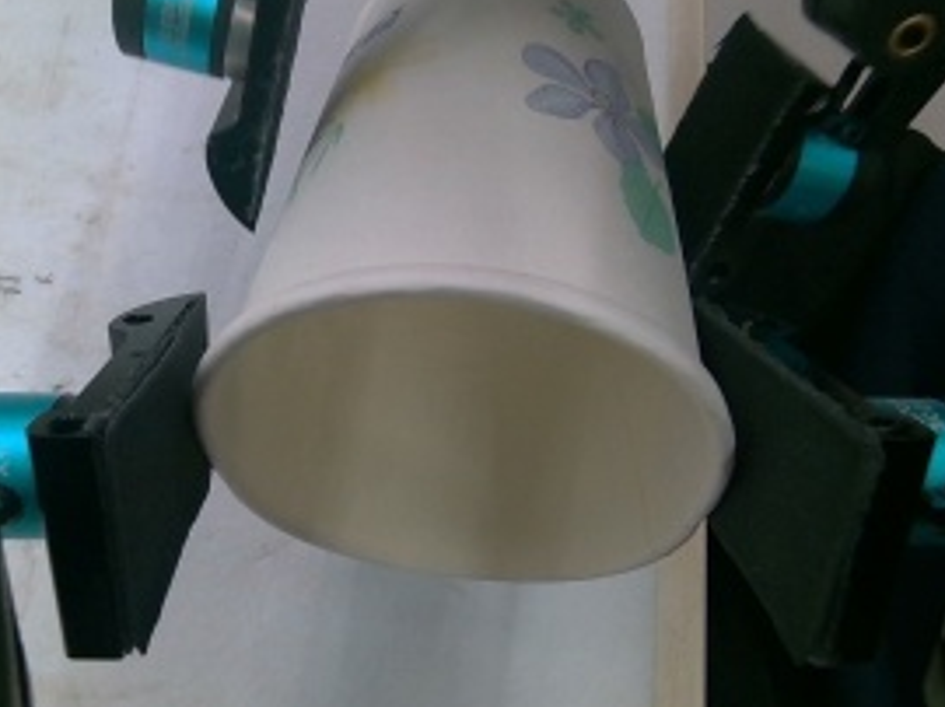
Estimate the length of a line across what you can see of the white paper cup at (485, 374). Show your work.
Actual size ~ 7.4 cm
Edge pixels: (398, 565), (639, 41)
Size in the image = sqrt((639 - 398)**2 + (565 - 41)**2) = 577 px
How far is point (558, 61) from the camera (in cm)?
8.3
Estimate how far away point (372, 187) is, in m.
0.07
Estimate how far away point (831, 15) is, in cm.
9.4
